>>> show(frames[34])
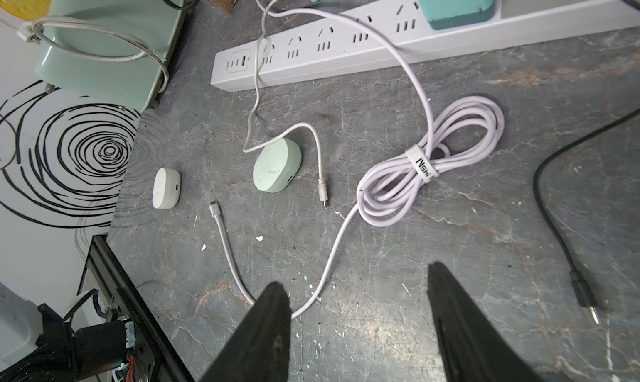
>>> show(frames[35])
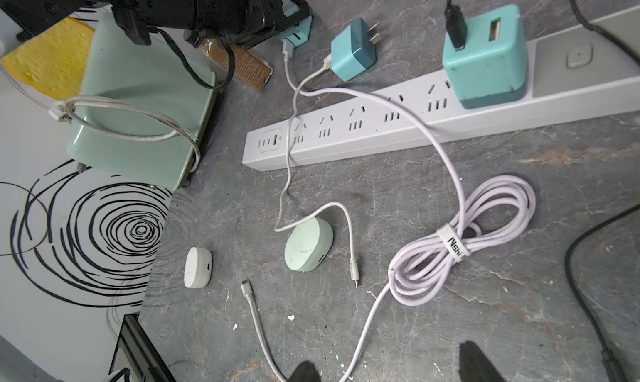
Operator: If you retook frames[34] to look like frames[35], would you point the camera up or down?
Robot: up
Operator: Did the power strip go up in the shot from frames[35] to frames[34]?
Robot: yes
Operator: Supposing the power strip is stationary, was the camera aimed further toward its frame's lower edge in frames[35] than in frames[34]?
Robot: no
